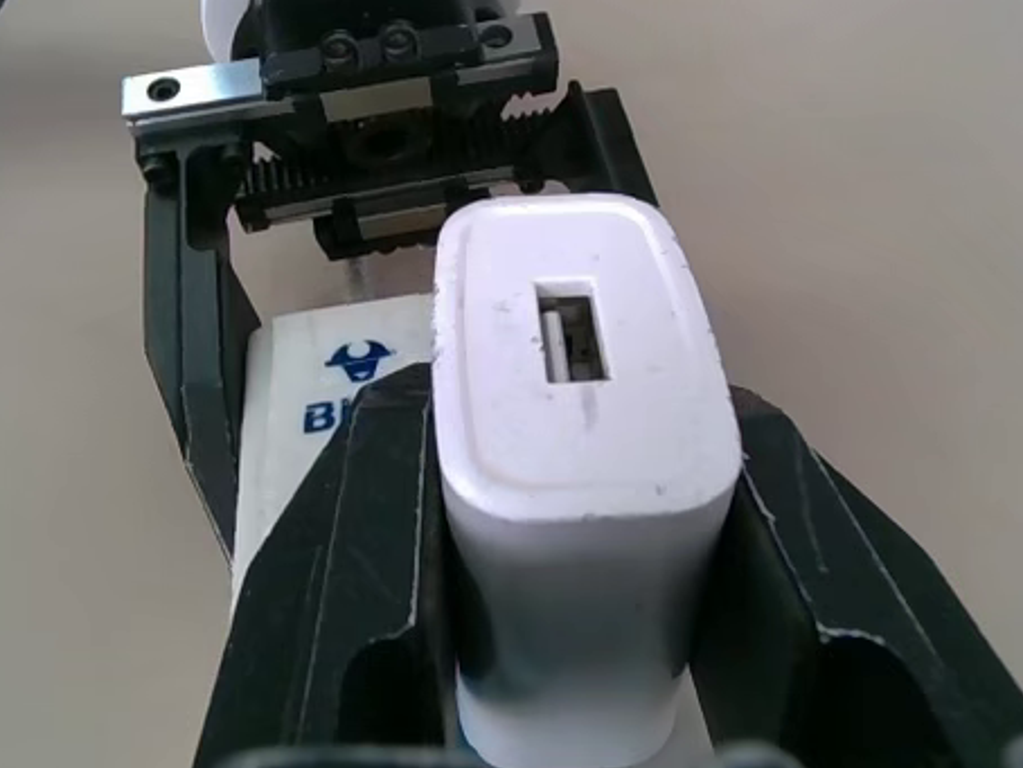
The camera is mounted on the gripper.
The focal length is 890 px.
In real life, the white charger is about 58mm long.
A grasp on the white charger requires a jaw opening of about 22mm.
